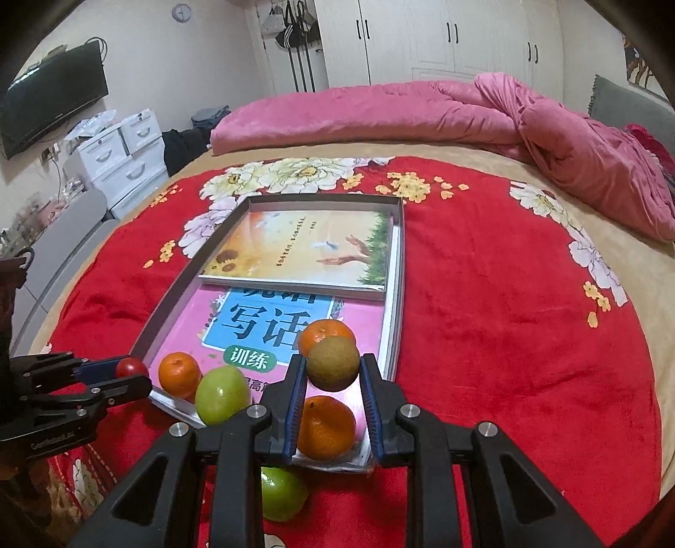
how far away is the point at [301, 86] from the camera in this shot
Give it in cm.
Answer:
Approximately 241.6 centimetres.
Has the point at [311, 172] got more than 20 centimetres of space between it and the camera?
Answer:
yep
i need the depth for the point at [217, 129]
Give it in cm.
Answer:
It's about 65.4 centimetres away.
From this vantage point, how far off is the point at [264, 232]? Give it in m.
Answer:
Around 0.318 metres.
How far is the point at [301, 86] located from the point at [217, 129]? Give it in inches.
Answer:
About 106.3 inches, straight-line.
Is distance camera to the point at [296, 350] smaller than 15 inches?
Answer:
yep
